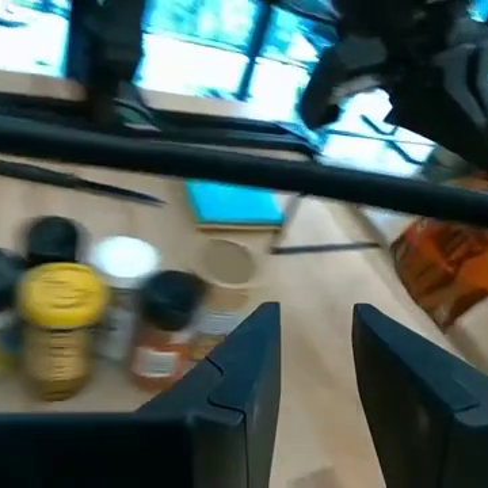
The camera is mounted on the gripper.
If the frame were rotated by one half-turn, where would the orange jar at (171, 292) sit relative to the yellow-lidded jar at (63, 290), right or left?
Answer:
left
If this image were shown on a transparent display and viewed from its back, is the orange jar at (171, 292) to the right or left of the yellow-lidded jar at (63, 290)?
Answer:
left
